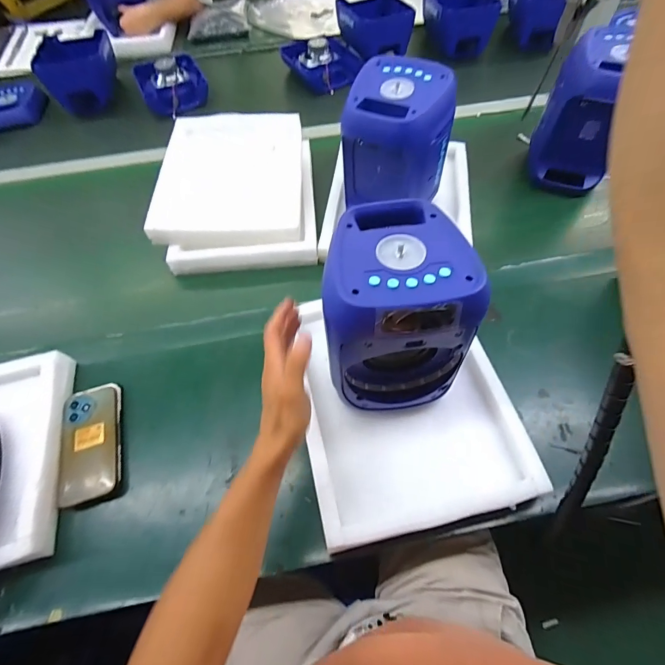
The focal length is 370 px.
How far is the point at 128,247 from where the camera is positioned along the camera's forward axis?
1415 millimetres

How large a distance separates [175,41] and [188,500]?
1.510 metres

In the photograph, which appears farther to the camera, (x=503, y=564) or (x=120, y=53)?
(x=120, y=53)

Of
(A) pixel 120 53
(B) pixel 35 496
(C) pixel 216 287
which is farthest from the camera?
(A) pixel 120 53

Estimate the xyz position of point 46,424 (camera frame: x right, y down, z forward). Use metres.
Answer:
(-0.402, 0.128, 0.529)

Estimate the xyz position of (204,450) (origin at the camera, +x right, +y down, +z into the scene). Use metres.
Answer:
(-0.183, 0.169, 0.541)

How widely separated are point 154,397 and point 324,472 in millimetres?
296

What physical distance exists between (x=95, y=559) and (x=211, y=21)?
1.575 meters

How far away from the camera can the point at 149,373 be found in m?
0.608

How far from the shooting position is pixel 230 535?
347mm

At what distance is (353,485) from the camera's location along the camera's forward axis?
525 mm

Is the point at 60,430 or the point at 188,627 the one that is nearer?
the point at 188,627

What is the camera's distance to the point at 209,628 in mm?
327

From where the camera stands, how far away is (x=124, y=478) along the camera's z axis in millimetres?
523

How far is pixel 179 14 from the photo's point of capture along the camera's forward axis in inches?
50.60

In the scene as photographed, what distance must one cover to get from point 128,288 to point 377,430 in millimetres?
1310

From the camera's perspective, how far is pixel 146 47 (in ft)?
4.049

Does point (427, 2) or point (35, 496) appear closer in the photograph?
point (35, 496)

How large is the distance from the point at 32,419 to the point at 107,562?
226mm

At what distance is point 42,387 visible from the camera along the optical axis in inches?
21.93

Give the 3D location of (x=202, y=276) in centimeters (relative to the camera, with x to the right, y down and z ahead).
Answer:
(-26.4, -11.6, 75.4)

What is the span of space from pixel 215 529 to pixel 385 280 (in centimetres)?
28.1

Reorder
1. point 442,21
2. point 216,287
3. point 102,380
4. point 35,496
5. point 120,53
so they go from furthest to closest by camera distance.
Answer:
1. point 120,53
2. point 442,21
3. point 216,287
4. point 102,380
5. point 35,496
